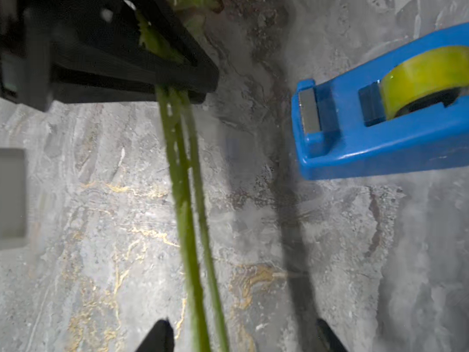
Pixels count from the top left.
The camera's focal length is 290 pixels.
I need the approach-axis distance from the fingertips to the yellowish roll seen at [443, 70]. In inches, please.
2.9 in along the approach axis.

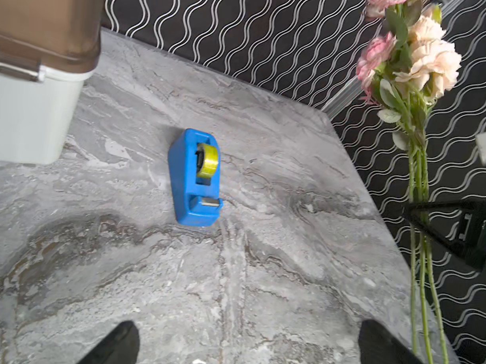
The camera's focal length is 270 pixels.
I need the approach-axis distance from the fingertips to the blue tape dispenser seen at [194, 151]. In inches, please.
10.0 in along the approach axis.

